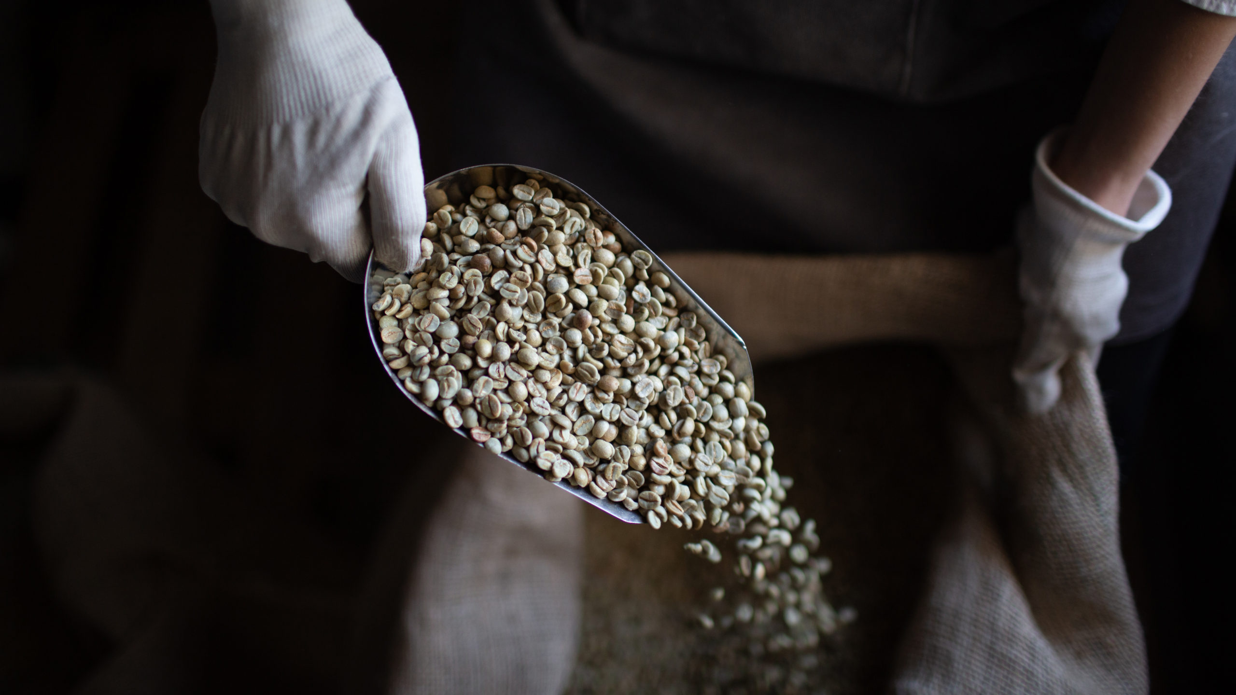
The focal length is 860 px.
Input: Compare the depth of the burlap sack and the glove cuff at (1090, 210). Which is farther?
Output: the burlap sack
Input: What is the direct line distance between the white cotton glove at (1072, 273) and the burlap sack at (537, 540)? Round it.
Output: 41 centimetres
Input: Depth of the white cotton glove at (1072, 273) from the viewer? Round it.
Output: 51 centimetres
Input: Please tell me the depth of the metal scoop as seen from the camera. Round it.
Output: 43 centimetres
